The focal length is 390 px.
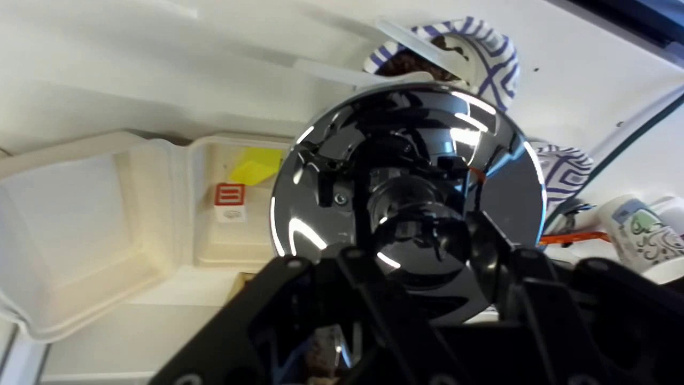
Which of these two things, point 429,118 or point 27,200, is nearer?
point 429,118

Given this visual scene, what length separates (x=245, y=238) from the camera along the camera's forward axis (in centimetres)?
49.8

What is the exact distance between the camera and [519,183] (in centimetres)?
18.7

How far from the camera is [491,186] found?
7.33 inches

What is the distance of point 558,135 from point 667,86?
0.110 meters

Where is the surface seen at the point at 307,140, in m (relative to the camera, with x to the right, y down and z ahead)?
(-0.017, -0.025, 0.181)

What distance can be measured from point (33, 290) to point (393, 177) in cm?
41.0

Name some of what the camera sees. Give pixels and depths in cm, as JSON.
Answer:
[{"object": "lid", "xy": [507, 198], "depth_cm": 18.9}]

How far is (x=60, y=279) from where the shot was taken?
0.421 metres

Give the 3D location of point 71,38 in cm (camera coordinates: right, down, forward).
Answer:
(-19.6, -11.1, 28.1)

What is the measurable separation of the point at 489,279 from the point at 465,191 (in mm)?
56

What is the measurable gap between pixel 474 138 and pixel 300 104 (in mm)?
209

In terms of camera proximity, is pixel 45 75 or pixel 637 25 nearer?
pixel 45 75

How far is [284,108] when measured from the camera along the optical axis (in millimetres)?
356

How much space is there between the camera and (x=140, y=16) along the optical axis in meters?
0.276

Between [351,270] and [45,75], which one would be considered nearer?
[351,270]

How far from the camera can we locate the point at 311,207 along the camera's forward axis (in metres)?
0.188

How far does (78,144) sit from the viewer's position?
33.9 centimetres
